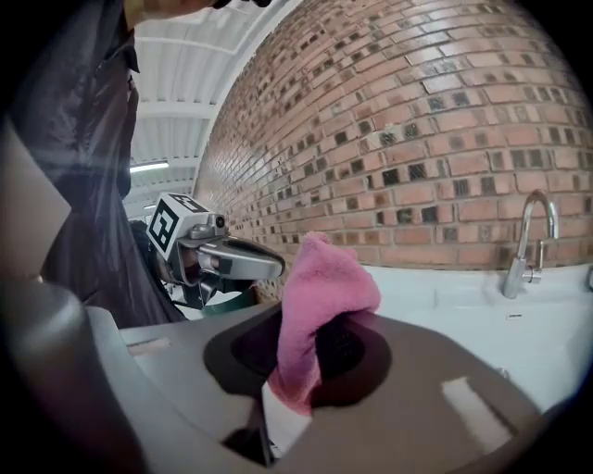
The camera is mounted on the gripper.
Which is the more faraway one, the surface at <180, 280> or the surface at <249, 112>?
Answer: surface at <249, 112>
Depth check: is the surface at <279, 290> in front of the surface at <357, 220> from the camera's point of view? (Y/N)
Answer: N
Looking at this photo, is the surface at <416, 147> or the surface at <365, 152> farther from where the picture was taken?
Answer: surface at <365, 152>
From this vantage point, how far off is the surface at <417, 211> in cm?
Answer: 32.5
